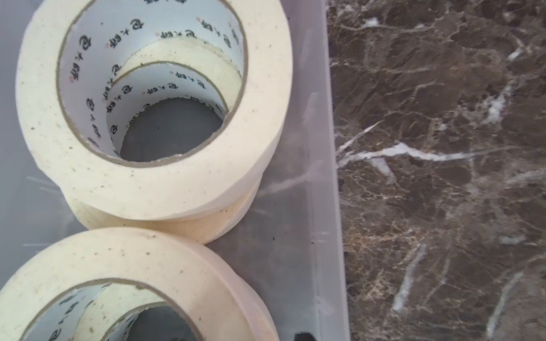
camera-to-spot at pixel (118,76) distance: 5.9in
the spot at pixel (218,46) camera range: 6.0in
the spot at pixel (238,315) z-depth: 3.6in
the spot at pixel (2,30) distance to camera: 5.3in
